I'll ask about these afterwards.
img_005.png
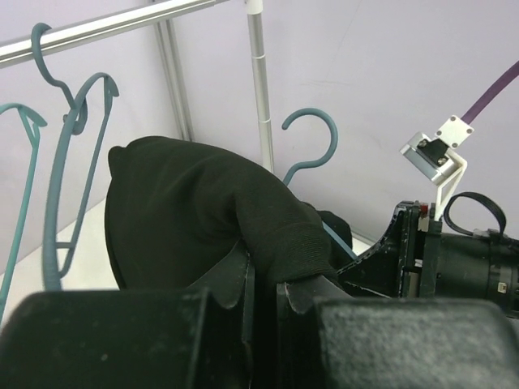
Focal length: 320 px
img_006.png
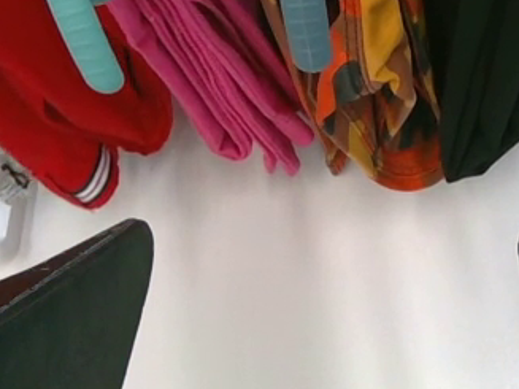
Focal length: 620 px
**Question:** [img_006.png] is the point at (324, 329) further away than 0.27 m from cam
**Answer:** Yes.

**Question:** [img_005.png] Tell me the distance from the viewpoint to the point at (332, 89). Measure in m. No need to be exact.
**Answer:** About 0.58 m.

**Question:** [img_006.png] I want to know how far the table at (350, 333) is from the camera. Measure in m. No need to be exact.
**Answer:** About 0.47 m.

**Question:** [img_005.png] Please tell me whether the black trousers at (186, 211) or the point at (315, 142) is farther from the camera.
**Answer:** The point at (315, 142).

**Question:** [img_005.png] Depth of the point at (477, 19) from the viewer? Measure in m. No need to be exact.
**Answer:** About 0.40 m.

